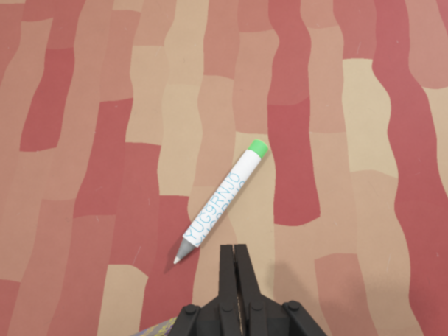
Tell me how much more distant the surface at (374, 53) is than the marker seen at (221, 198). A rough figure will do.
About 0.06 meters
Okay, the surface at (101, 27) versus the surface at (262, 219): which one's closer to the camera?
The surface at (262, 219)
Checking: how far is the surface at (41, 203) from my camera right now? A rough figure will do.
About 0.28 meters
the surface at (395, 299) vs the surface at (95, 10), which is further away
The surface at (95, 10)
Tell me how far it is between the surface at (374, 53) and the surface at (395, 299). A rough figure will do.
About 0.25 meters
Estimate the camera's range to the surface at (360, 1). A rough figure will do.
About 0.34 meters
